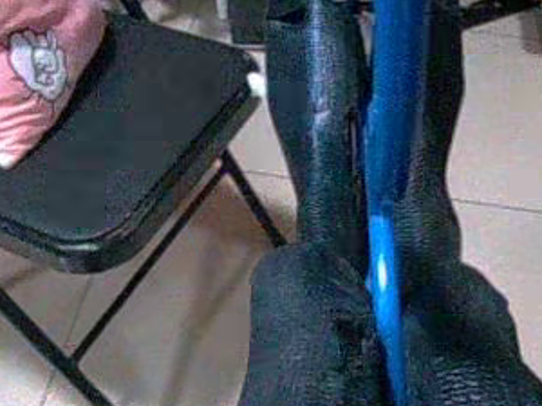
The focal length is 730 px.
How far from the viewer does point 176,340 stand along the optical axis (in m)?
1.050

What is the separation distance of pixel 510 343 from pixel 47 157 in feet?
2.576

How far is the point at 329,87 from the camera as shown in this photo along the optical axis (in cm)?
11.9

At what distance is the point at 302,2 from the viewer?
129mm

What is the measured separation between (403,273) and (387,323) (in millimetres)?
13

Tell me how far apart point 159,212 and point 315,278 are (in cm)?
72.2

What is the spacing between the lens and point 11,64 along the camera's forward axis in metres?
0.770

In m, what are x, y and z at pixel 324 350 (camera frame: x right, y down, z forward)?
(0.005, 0.014, 0.069)

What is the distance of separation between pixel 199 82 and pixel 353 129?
0.794 meters

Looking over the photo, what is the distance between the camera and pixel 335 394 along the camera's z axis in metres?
0.064

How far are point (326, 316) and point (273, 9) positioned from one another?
0.077 m

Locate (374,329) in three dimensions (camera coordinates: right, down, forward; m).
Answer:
(0.011, 0.013, 0.075)

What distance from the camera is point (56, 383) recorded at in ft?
3.334

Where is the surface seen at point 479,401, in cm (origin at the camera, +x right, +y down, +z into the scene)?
(1.9, 1.7, 6.2)

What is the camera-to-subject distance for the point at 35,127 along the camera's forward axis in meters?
0.808

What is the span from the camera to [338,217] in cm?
10.6

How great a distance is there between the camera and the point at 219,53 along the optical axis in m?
0.928
